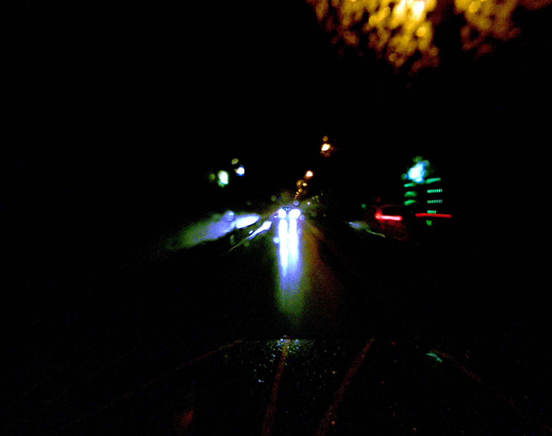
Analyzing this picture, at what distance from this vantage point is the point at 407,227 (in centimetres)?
561

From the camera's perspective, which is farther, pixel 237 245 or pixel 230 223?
pixel 230 223

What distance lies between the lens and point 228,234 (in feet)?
46.1

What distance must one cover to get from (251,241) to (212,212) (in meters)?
2.45

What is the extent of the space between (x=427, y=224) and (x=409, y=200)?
9.81 metres

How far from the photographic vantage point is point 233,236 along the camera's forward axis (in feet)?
45.6

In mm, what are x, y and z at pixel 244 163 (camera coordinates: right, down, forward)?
(-2063, -3628, 16652)

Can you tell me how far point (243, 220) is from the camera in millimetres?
18538

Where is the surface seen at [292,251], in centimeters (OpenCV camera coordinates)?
(62, 126, 946)

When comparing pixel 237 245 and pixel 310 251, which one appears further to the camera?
pixel 237 245

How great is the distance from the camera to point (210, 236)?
11208 mm

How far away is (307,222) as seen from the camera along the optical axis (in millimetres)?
26487

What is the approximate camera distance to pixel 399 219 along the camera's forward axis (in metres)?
6.22

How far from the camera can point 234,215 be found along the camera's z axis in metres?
16.5

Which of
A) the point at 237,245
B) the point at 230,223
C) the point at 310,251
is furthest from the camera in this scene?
the point at 230,223

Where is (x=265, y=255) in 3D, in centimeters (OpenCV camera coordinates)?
(-38, 133, 905)

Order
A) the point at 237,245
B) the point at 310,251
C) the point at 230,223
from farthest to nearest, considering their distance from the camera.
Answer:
1. the point at 230,223
2. the point at 237,245
3. the point at 310,251

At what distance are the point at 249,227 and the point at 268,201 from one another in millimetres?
21977

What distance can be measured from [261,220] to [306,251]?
66.7 feet

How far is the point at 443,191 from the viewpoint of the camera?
1081cm

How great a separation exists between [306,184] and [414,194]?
22485 millimetres

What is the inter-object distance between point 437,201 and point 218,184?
10.6m
